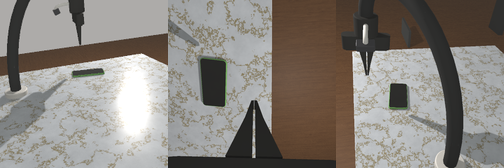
Relative to the camera, the phone at pixel (213, 81) sits at a depth of 27.7 centimetres.
As far as I can tell, pixel (301, 91) is 133.3 centimetres from the camera.
Measured from the camera, the farther of pixel (306, 27) and pixel (220, 14) is pixel (306, 27).
In this image, the depth of pixel (290, 62) is roughly 119.0 centimetres.
The scene depth at pixel (304, 86) is 130.4 centimetres.
Pixel (285, 18) appears at a camera distance of 102.7 centimetres.
Looking through the camera, pixel (172, 124) is about 34.0 centimetres away.
